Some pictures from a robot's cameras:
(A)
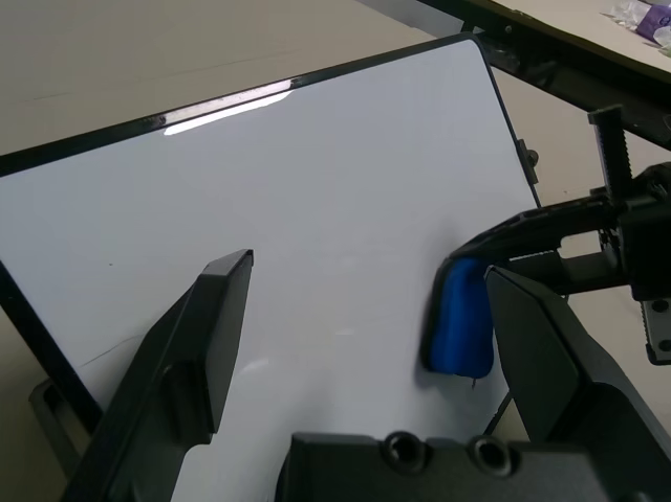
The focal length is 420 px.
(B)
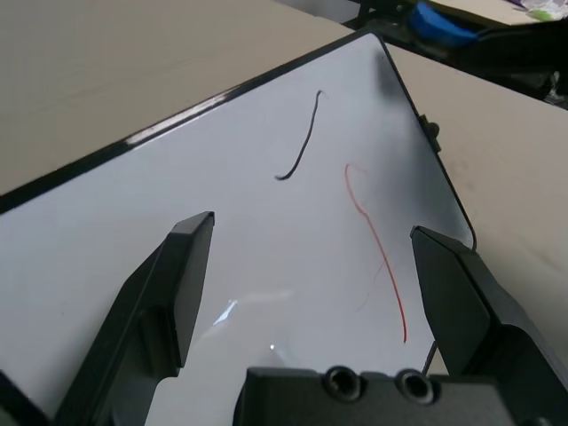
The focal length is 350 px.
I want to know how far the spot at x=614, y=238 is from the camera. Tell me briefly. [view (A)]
19.5 cm, roughly.

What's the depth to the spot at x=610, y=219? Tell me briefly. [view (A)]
19.1 cm, roughly.

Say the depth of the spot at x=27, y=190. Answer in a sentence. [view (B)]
That's 9.1 cm.

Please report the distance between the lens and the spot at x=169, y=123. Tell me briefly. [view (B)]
Somewhere near 11.9 cm.

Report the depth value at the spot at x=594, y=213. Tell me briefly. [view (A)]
Roughly 19.5 cm from the viewpoint.

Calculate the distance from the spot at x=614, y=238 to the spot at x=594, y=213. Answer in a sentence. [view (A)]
That's roughly 1.5 cm.

